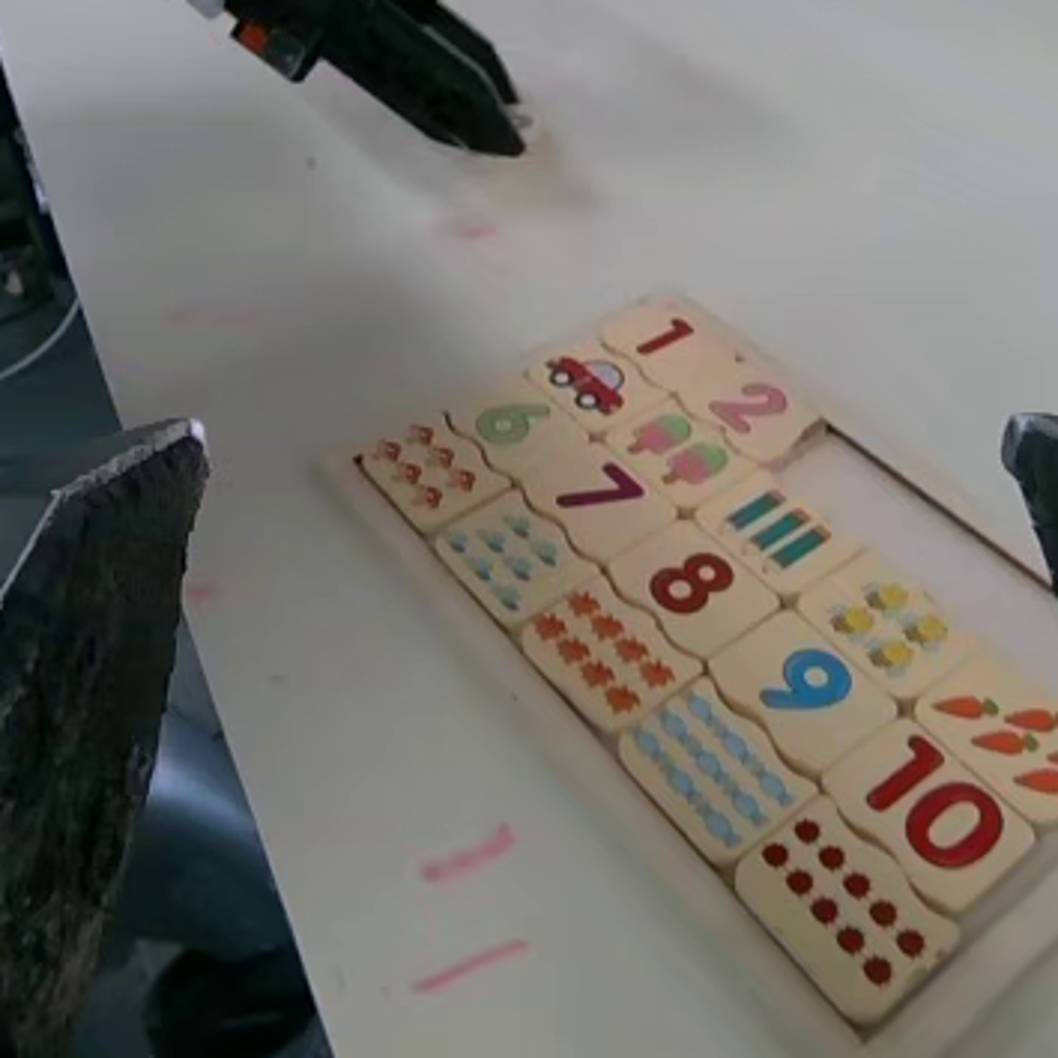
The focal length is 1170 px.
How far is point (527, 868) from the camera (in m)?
0.237
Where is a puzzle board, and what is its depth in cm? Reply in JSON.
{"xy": [805, 685], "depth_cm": 26.1}
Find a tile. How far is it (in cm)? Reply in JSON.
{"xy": [817, 883], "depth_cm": 22.8}
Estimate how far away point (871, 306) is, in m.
0.367
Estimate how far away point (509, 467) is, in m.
0.318
